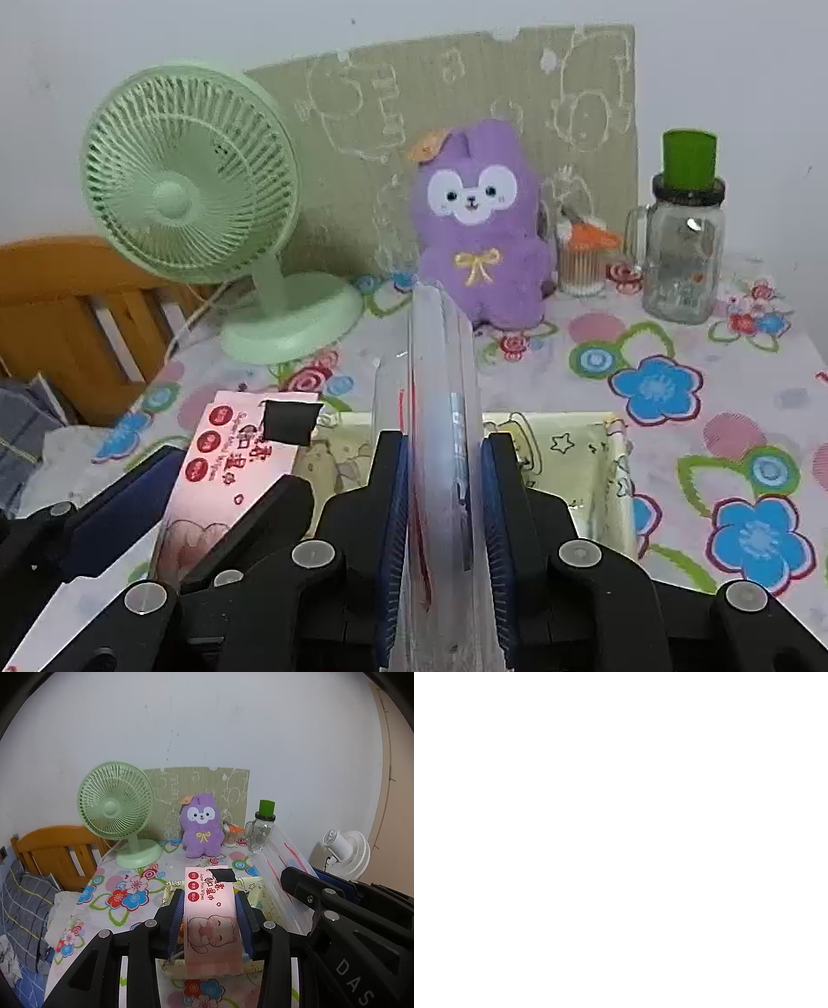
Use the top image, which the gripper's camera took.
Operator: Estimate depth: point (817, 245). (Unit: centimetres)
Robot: 55.0 centimetres.
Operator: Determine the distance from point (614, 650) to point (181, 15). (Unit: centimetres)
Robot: 71.1 centimetres.
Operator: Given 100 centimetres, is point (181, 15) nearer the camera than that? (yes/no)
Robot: Yes.
